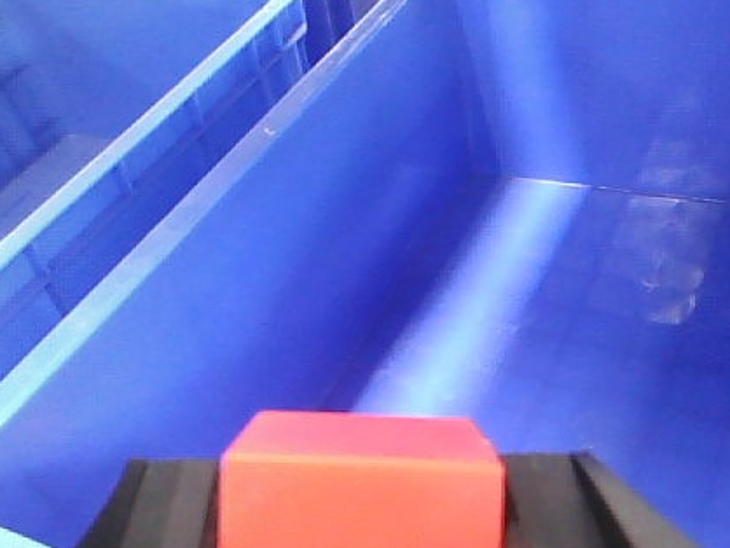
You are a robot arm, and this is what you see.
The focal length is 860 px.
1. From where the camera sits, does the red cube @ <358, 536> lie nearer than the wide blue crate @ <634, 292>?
Yep
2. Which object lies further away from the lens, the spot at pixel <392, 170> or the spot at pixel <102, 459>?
The spot at pixel <392, 170>
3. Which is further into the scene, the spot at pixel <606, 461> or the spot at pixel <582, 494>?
The spot at pixel <606, 461>
